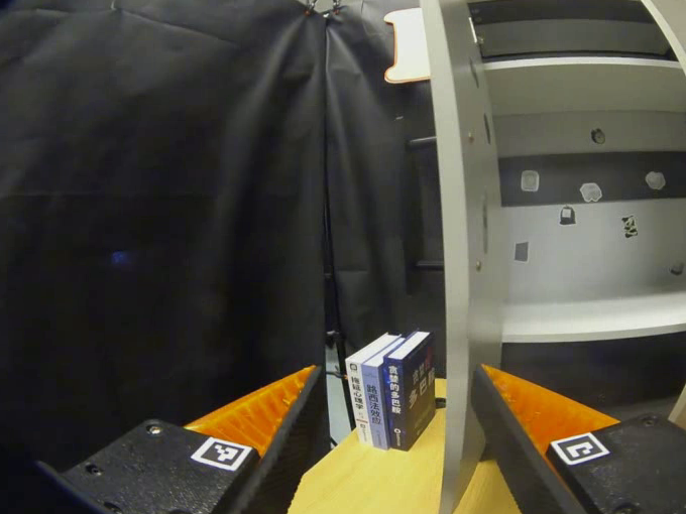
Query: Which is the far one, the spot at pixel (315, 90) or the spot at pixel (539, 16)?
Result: the spot at pixel (315, 90)
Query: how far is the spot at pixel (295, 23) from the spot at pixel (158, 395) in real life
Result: approximately 42.0in
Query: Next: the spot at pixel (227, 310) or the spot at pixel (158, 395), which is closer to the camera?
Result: the spot at pixel (158, 395)
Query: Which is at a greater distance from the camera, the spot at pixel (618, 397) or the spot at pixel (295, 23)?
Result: the spot at pixel (295, 23)
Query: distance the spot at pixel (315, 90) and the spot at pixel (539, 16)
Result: approximately 23.4in
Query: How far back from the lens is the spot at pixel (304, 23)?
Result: approximately 27.9in
